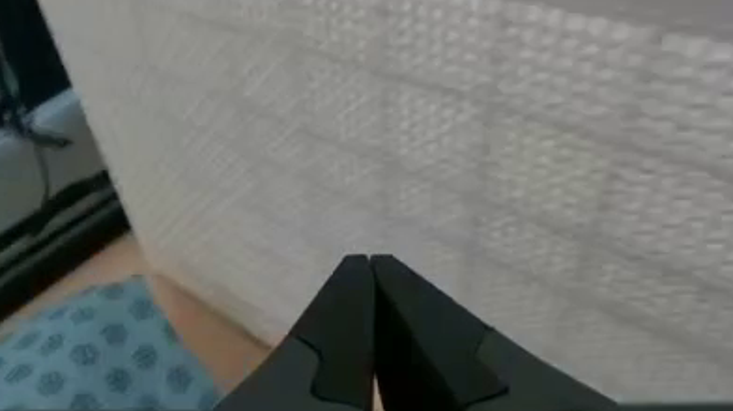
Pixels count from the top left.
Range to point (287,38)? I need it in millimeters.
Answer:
roughly 158 millimeters
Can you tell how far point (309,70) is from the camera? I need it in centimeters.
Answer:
roughly 16.1 centimeters
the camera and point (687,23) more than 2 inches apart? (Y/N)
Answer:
Y
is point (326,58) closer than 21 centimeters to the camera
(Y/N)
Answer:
Y
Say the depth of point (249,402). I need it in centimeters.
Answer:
roughly 5.9 centimeters
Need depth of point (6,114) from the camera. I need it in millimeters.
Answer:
roughly 1750 millimeters
